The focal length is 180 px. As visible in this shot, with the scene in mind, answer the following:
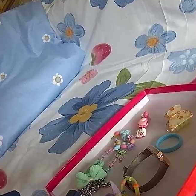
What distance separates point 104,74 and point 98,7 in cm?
28.4

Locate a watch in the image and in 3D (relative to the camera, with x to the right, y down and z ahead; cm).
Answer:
[150,169], at (6.4, 8.9, 21.1)

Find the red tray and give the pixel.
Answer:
[189,195]

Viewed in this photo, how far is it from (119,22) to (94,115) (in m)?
0.39

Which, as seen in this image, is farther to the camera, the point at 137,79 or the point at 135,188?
the point at 137,79

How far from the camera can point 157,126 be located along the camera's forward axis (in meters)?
0.29

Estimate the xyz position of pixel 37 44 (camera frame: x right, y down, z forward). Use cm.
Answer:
(-30.8, -27.7, 87.3)

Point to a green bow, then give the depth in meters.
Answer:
(92, 175), 0.241 meters

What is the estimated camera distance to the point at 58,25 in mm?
854

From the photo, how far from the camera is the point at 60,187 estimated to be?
0.27 meters

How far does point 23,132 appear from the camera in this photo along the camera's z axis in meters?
0.61

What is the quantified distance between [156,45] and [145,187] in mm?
477

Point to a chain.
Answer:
(91, 190)

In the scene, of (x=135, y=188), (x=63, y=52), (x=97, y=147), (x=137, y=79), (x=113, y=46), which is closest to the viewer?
(x=135, y=188)

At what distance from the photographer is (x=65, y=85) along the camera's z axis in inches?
29.17

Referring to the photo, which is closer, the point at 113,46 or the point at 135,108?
the point at 135,108

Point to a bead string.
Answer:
[124, 142]

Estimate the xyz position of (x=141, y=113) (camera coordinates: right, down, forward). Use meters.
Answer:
(0.088, 0.031, 0.362)

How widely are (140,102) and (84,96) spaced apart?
23.6 centimetres

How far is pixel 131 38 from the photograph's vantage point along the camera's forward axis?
0.64 m

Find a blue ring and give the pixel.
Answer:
[169,141]

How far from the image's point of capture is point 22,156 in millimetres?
472

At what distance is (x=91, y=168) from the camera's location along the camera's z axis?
246mm
